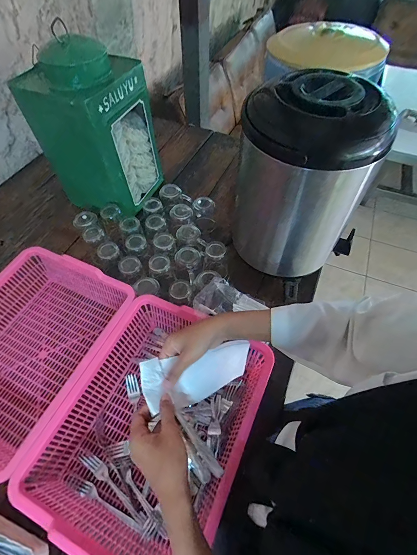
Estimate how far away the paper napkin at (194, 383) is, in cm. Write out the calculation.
Opposite edges: (141, 389), (247, 356)
True size ≈ 17.5 cm
Apparent size = √((247 - 141)² + (389 - 356)²) = 111 px
Focal length ≈ 280 px
Distance = focal length · true size / apparent size = 280 · 17.5 / 111 = 44.1 cm
